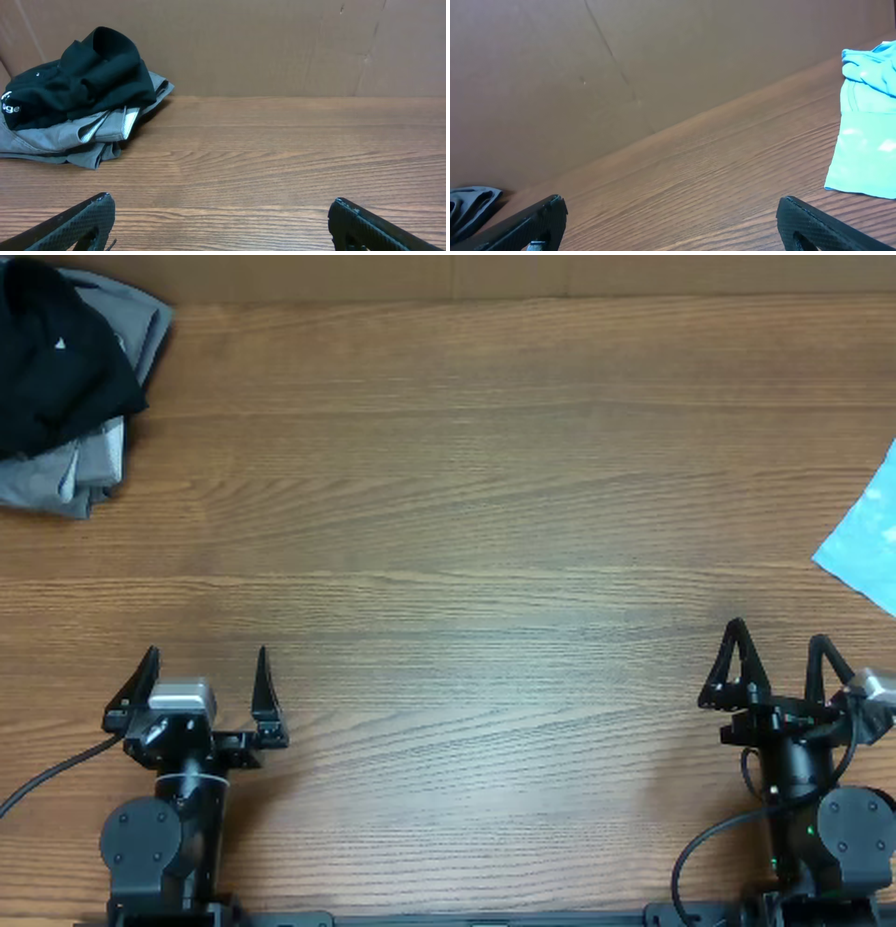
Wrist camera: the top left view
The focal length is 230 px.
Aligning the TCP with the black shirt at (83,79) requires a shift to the left.
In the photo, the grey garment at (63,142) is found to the left of the gripper.
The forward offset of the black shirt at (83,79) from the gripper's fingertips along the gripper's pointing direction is 11.1 inches.
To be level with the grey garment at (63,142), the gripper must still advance 8.6 inches.
